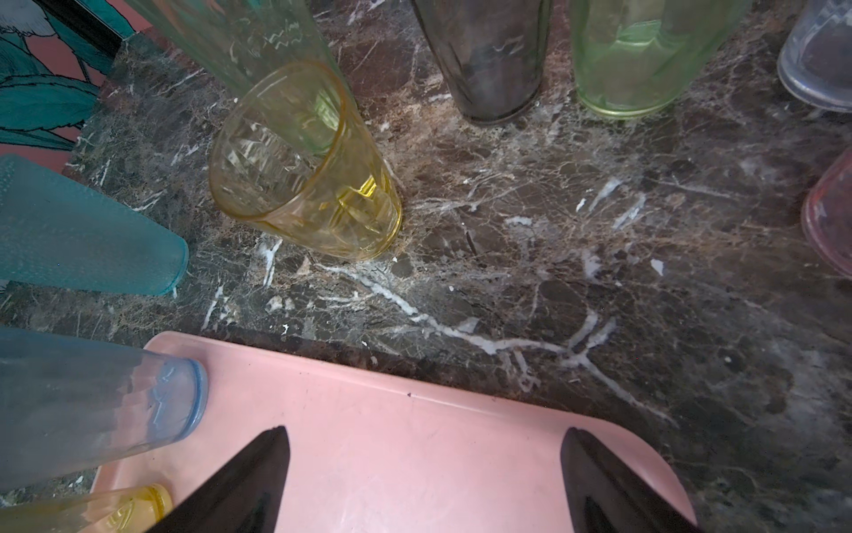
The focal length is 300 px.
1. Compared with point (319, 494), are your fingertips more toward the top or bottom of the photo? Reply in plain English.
The fingertips are nearer the top of the photo than point (319, 494).
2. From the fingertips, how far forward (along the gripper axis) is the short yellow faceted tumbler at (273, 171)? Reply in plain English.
5.1 in forward.
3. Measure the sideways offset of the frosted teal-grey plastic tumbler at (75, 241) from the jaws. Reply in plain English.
Should be 9.7 in left.
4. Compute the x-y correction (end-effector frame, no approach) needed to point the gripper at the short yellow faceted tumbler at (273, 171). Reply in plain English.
About 3.5 in left and 2.3 in up.
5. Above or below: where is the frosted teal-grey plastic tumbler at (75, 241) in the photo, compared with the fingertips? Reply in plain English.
The frosted teal-grey plastic tumbler at (75, 241) appears above the fingertips in the photo.
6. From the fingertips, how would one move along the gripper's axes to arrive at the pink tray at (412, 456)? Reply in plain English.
I'd say 0.2 in left, 2.9 in down and 1.8 in forward.
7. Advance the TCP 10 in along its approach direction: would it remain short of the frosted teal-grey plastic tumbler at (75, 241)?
No
